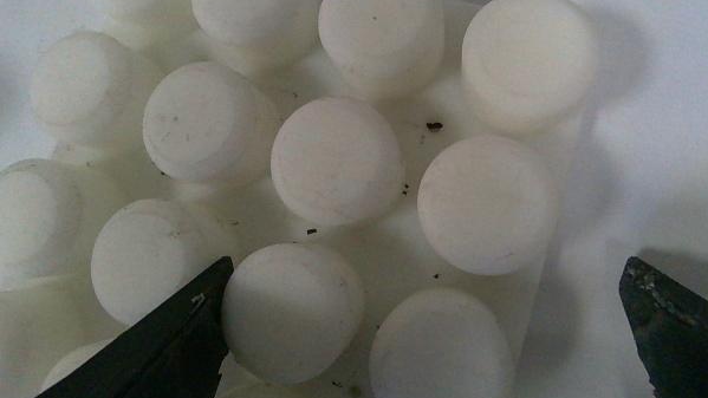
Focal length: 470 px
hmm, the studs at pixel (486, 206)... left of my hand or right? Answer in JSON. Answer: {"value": "right"}
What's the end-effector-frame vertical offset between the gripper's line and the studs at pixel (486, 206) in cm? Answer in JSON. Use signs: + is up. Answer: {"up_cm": 2.0}
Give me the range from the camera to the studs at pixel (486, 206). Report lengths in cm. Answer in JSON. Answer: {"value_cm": 8.6}
